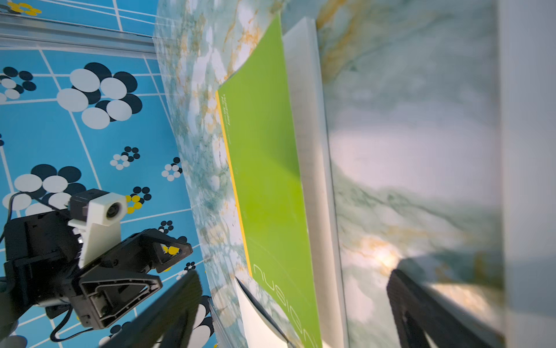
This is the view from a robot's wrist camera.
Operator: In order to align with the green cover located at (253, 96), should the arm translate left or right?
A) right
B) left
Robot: B
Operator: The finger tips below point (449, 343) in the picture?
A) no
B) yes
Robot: A
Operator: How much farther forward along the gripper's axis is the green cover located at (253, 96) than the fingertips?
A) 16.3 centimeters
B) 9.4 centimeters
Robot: B
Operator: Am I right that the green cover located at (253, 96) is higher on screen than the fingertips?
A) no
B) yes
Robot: B
